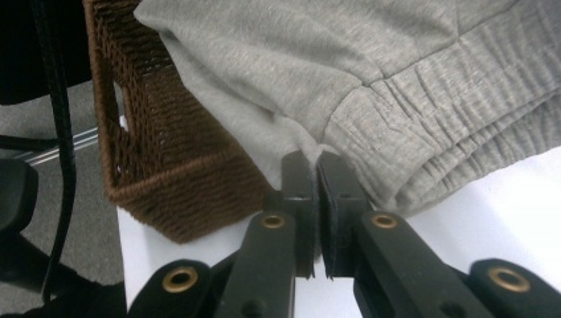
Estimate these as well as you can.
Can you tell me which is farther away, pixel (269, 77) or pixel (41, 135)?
Pixel (41, 135).
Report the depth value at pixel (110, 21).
333mm.
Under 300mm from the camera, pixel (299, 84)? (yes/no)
Yes.
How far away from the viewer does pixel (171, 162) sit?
330mm.
